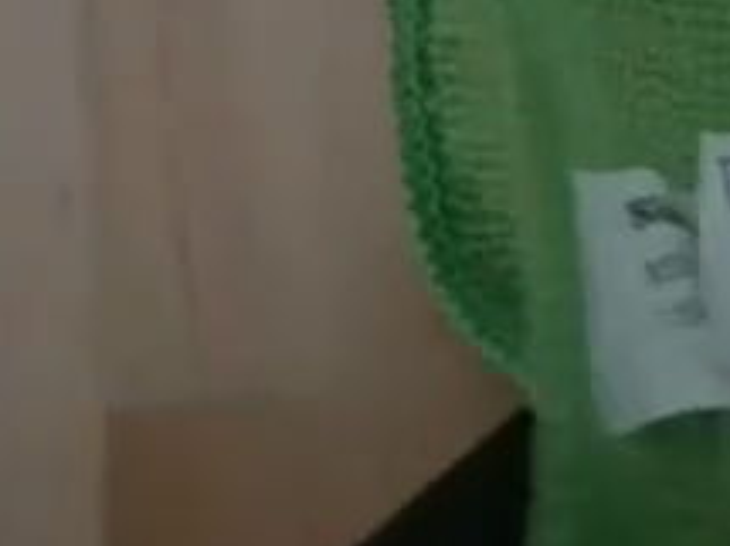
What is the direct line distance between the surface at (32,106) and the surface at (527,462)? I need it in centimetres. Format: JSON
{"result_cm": 5.6}
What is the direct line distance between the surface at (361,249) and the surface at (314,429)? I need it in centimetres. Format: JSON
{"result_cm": 1.7}
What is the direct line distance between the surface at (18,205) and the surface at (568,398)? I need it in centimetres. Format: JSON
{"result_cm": 5.3}
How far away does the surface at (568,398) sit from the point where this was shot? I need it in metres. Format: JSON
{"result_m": 0.096}
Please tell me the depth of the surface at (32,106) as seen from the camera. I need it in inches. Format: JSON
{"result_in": 4.2}
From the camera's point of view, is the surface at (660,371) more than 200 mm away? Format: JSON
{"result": false}
